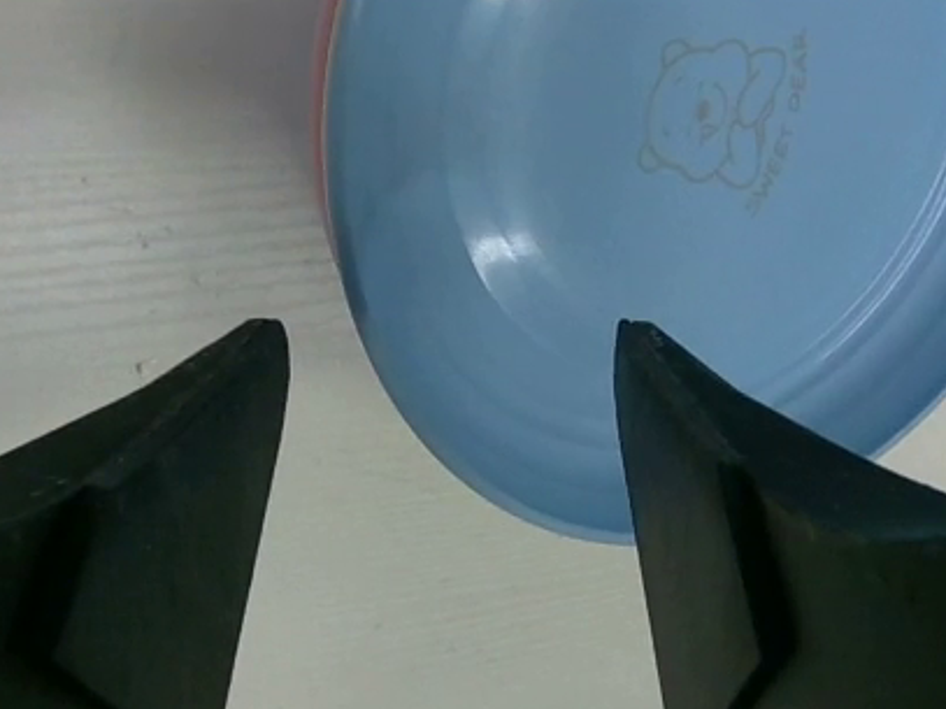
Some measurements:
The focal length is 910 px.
| the blue plate @ (x=726, y=29) fingertip range (cm) | 10 |
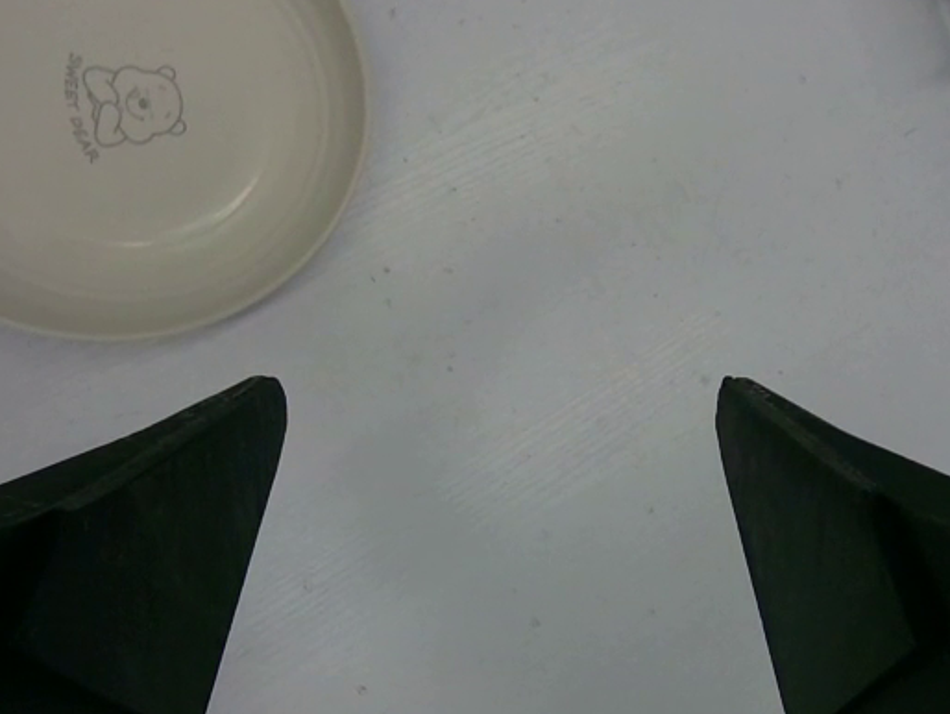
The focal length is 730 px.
| the cream plate @ (x=148, y=84) fingertip range (cm) | 26 |
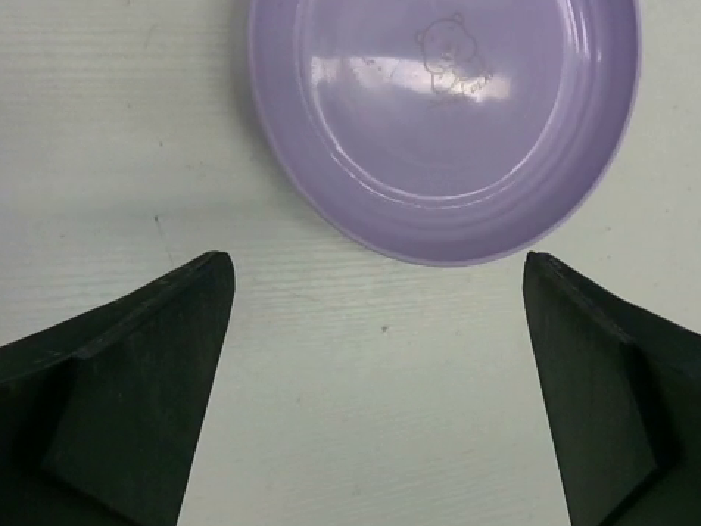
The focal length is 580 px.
| the lavender plate @ (x=445, y=21) fingertip range (cm) | 17 |
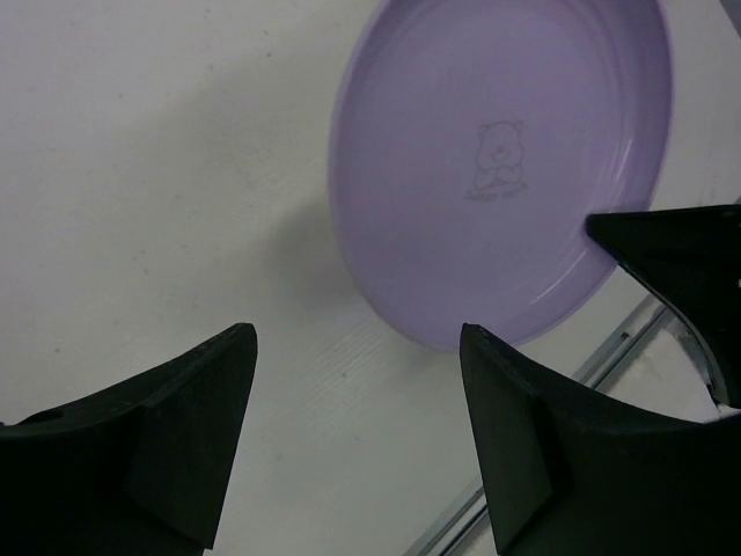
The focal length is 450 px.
| the lavender plate @ (x=498, y=121) fingertip range (cm) | 14 |
